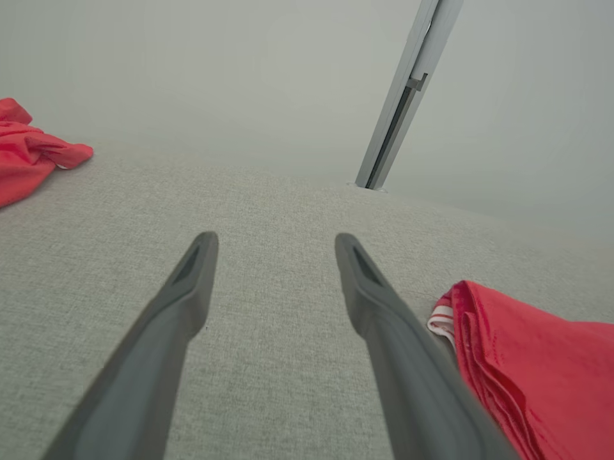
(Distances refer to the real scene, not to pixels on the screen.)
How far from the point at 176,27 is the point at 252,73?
0.16m

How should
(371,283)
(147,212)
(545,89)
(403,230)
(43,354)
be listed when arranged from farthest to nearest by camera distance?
(545,89), (403,230), (147,212), (43,354), (371,283)

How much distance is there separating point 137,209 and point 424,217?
0.31 meters

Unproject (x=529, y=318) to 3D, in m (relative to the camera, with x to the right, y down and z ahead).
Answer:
(0.145, 0.058, 0.212)

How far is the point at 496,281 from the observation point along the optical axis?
1.002 feet

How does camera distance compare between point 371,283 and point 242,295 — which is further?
point 242,295

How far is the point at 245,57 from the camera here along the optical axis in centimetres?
58.9

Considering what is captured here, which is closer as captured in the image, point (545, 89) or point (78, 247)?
point (78, 247)

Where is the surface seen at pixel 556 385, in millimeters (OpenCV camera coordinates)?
(146, 91, 189)

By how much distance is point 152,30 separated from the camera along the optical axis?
21.82 inches

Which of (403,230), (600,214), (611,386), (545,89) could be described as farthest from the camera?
(600,214)

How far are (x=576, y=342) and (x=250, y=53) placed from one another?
62.7cm

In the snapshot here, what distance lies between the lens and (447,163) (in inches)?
28.97

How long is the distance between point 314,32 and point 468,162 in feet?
1.46

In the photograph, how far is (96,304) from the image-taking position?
18.9 centimetres

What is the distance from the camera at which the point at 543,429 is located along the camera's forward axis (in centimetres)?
16.7

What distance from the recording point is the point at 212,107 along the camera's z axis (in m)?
0.64

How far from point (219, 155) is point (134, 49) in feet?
0.85

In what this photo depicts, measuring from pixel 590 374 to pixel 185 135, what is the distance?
71.3cm

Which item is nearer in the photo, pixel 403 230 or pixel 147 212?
pixel 147 212

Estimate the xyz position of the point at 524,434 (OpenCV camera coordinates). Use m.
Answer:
(0.113, 0.106, 0.166)

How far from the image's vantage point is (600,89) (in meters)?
0.64

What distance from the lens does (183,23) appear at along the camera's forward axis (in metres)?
0.55
